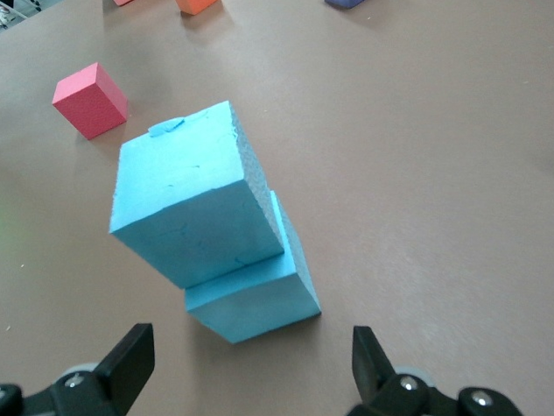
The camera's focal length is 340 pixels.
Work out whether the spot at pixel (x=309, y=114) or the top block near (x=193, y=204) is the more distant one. spot at pixel (x=309, y=114)
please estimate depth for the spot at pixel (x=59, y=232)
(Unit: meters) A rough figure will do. 0.35
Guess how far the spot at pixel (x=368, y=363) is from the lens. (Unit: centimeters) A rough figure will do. 12
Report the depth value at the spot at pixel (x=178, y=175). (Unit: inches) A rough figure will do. 6
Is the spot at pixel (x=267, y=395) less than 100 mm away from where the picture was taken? no
